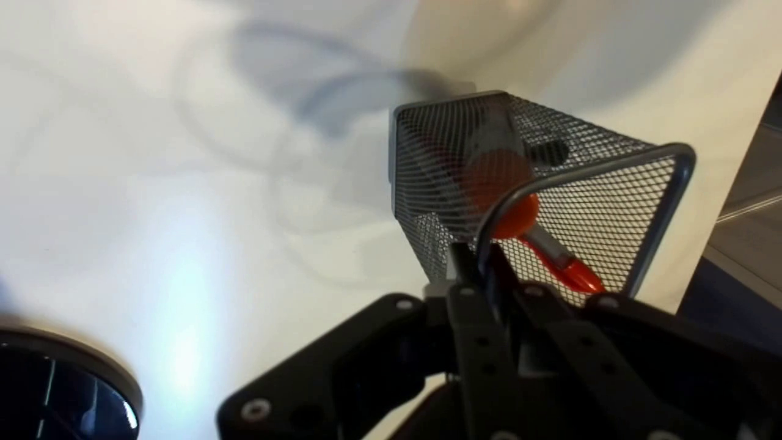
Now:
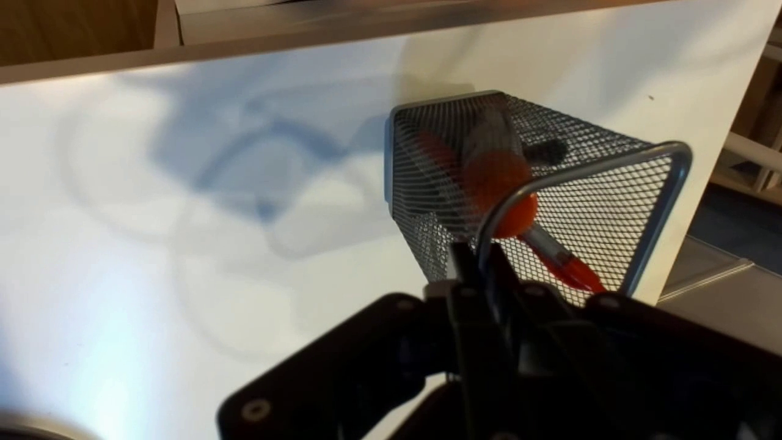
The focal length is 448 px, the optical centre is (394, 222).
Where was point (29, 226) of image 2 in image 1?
out of view
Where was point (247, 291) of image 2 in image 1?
[204, 190]
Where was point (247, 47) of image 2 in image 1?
out of view
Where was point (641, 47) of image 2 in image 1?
out of view
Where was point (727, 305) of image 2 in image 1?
out of view
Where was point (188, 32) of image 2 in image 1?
out of view
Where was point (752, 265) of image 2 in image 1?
out of view
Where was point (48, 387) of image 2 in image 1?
[31, 287]
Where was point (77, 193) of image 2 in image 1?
out of view
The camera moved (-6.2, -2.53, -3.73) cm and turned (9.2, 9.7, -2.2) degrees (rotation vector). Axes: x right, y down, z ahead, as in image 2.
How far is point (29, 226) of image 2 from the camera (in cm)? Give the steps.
Same point in image 1: out of view, so can't triangulate
Depth by eye ≈ 20.9 cm
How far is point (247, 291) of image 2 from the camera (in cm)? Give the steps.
Same point in image 1: (204, 190)
Lens distortion: small
Corrected for the turn = (204, 190) rotated by (-9.2, -9.7, 2.2) degrees = (107, 253)
Shift in x = 107 − 247 = -140 px
Pixels from centre = 107 − 394 = -287 px
Depth = (focal length × move right − pixels from centre × move ahead) ÷ shift = (448 × (-6.2) − (-287) × (-3.73)) ÷ (-140) = (-2777.6 − 1070.51) ÷ (-140) = -3848.11 ÷ (-140) = 27.5 cm
